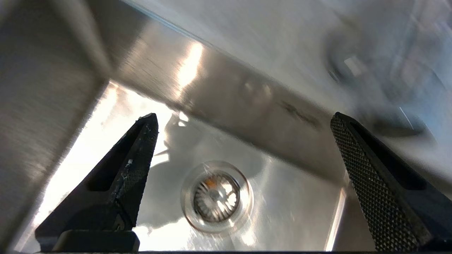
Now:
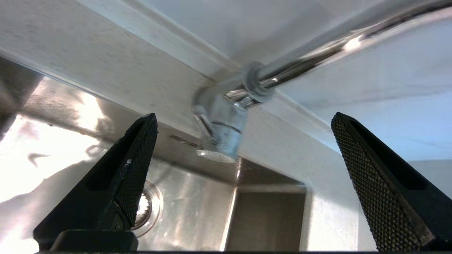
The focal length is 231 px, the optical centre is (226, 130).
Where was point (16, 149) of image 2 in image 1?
[108, 118]
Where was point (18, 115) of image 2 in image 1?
[110, 82]
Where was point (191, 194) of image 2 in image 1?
[286, 191]
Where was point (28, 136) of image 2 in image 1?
[119, 106]
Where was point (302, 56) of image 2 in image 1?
out of view
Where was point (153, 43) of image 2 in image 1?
out of view
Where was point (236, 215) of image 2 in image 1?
[344, 226]
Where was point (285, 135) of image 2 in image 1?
out of view
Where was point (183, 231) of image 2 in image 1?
[274, 236]
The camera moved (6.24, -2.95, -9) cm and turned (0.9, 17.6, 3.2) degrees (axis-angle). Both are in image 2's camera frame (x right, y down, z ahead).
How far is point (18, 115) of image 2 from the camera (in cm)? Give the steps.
Match in image 1: (110, 82)
Lens distortion: small
Without the rotation = (110, 82) rotated by (-0.9, -17.6, -3.2) degrees = (-2, 85)
Shift in y = 85 - 115 = -30 px
Pixels from centre = 85 - 130 = -45 px
Depth = (focal length * move down - pixels from centre * move ahead) / shift = (231 * (-2.95) - (-45) * (-9)) / (-30) = (-681.45 - 405) / (-30) = -1086.45 / (-30) = 36.2 cm
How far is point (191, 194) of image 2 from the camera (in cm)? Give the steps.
Match in image 1: (286, 191)
Lens distortion: small
Without the rotation = (286, 191) rotated by (-0.9, -17.6, -3.2) degrees = (217, 191)
Shift in x = 217 - 191 = 26 px
Pixels from centre = 217 - 226 = -9 px
Depth = (focal length * move right - pixels from centre * move ahead) / shift = (231 * 6.24 - (-9) * (-9)) / 26 = (1441.44 - 81) / 26 = 1360.44 / 26 = 52.3 cm
